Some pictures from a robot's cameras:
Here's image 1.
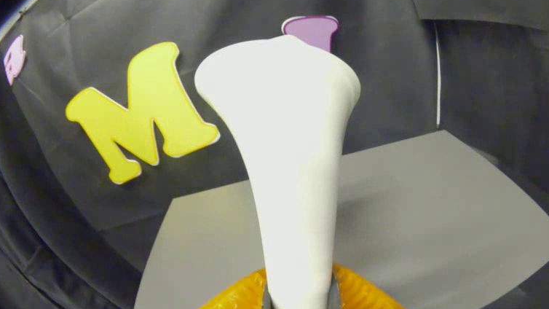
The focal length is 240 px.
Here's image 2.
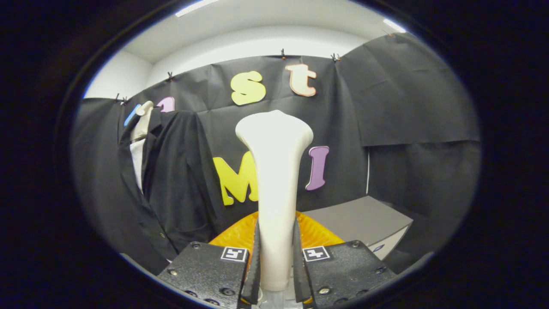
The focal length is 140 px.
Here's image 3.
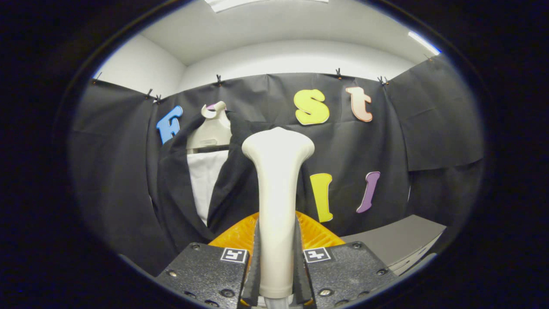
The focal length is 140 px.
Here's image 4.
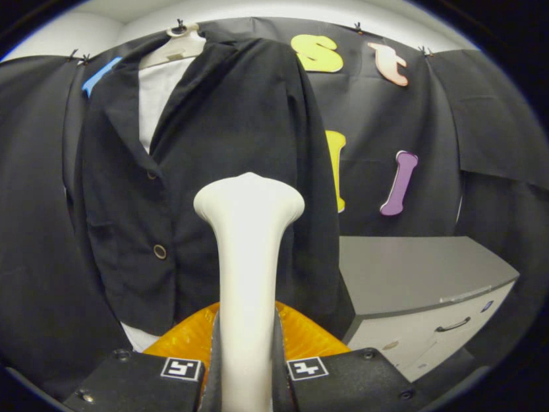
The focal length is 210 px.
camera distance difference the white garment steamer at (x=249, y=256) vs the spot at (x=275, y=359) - 5.3cm.
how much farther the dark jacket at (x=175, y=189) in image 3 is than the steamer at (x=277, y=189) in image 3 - 11.1cm.
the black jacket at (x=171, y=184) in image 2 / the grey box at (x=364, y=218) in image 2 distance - 59.5cm.
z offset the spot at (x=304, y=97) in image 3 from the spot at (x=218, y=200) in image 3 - 47.3cm.
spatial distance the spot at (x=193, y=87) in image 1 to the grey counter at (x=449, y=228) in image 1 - 54.5cm.
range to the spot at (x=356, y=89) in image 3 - 67.3cm.
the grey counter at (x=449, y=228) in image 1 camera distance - 17.1cm.
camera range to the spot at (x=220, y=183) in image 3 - 23.0cm.
